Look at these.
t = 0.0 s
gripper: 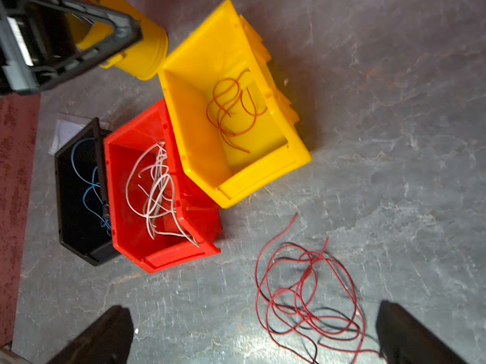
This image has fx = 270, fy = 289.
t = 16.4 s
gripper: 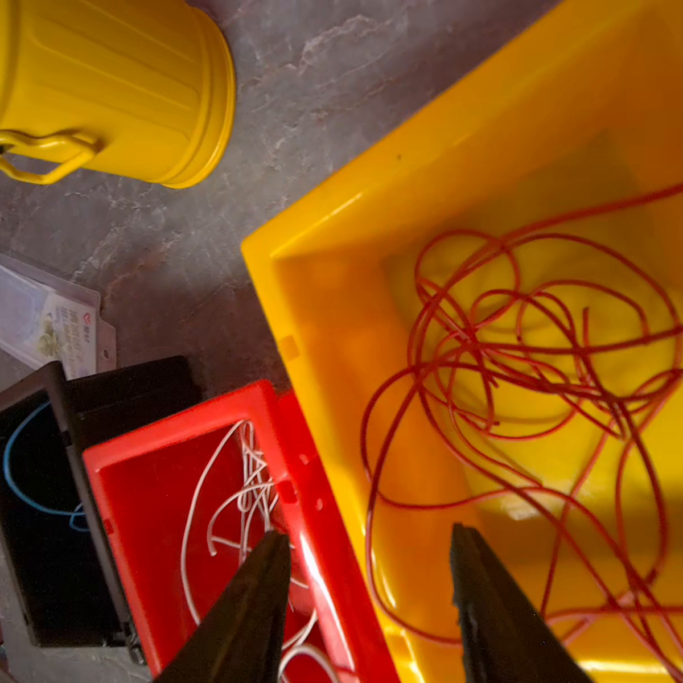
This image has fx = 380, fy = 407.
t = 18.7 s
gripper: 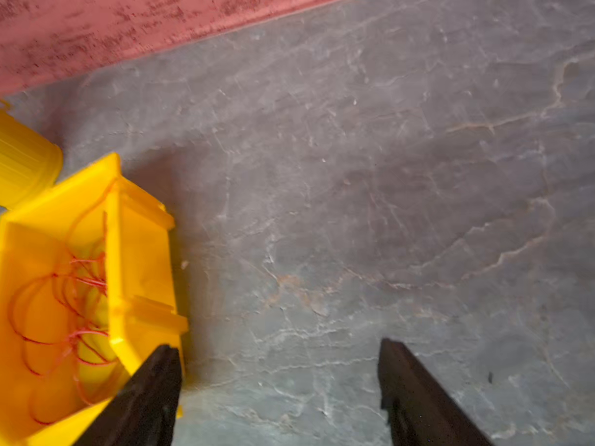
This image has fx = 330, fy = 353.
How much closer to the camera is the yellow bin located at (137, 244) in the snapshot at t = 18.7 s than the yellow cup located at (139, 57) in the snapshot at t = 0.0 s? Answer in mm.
168 millimeters
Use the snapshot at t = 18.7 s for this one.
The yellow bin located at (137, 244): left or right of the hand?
left
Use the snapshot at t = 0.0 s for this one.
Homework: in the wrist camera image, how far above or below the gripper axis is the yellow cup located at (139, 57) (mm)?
up by 48 millimeters
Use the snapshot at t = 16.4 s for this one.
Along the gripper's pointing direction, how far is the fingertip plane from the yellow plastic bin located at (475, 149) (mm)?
46 millimeters
